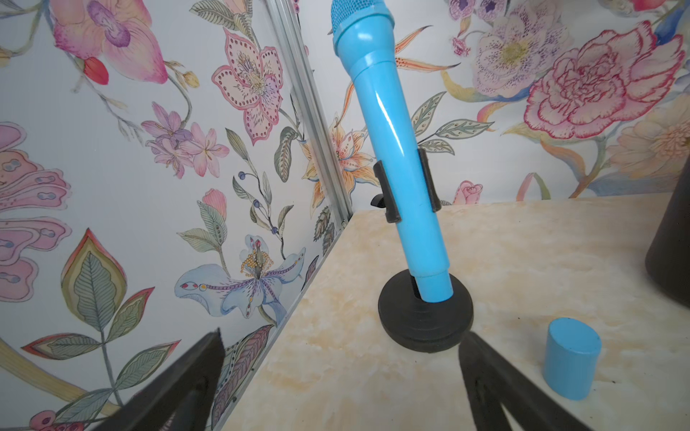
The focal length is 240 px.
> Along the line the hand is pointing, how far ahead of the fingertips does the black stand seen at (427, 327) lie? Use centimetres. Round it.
12 centimeters
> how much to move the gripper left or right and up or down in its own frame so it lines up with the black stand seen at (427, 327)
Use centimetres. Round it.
9 centimeters right, then 14 centimeters down
